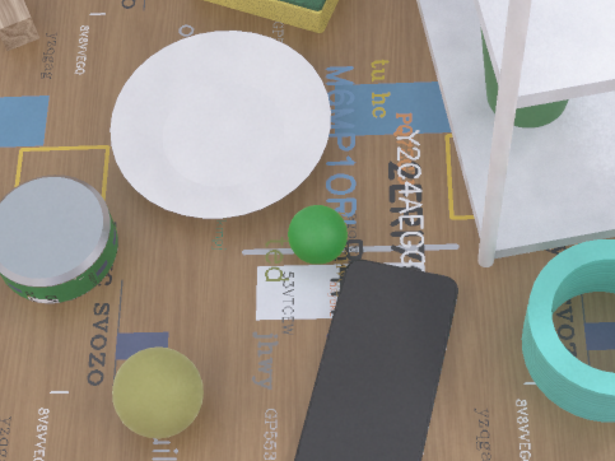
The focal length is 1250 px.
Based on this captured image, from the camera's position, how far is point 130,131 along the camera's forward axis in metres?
0.891

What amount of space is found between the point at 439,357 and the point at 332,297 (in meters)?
0.084

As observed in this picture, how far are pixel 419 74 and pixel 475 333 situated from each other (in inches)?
8.15

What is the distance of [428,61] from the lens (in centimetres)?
92.1

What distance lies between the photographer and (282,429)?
797 millimetres

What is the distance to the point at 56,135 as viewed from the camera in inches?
35.92

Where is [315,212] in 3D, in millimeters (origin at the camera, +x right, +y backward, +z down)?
(5, -825, -12)

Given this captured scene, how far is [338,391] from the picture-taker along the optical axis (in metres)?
0.797

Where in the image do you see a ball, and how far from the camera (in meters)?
(317,234), 0.818 meters

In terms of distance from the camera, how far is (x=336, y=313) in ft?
2.698

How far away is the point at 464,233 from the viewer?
85.3cm

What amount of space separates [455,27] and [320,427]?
318mm

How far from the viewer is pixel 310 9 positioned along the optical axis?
3.008ft

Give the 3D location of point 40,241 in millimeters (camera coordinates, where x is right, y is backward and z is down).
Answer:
(-178, -832, 7)
